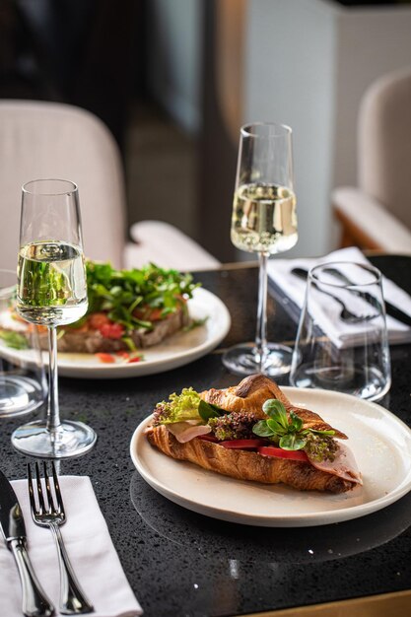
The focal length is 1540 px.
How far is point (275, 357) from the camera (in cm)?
151.2
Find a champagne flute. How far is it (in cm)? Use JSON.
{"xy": [51, 302], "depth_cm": 125.0}
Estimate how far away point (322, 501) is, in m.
1.203
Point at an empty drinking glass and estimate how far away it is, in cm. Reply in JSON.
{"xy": [343, 332], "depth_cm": 138.2}
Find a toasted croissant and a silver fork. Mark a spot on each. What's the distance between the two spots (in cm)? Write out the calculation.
Toasted croissant: pixel (246, 464), depth ≈ 121.5 cm
Silver fork: pixel (53, 520), depth ≈ 118.9 cm
Offset in the image plane ≈ 15.5 cm
Depth offset = 121.5 - 118.9 = 2.6 cm
Total distance = √(offset in the image plane² + depth offset²) = √(15.5² + 2.6²) = 15.7 cm
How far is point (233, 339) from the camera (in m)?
1.558
